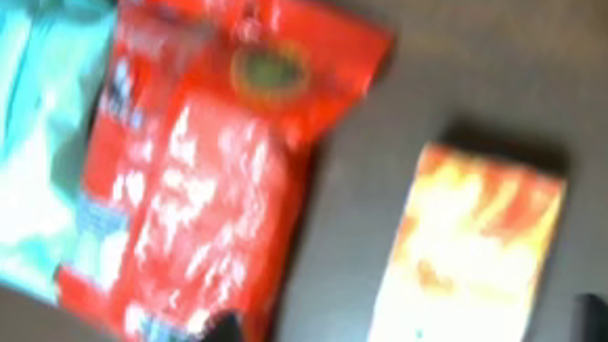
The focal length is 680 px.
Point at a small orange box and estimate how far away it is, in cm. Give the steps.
Pixel: (483, 202)
Edges: (394, 247), (535, 287)
Apparent size = √((535 - 394)² + (287 - 247)²) = 147 px
Physical size ≈ 5.0 cm
Distance = focal length × physical size / apparent size = 680 × 5.0 / 147 = 23.1 cm
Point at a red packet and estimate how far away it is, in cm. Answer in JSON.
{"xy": [246, 63], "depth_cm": 25.5}
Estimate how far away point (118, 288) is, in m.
0.26
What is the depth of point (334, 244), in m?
0.27
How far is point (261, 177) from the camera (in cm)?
24.5
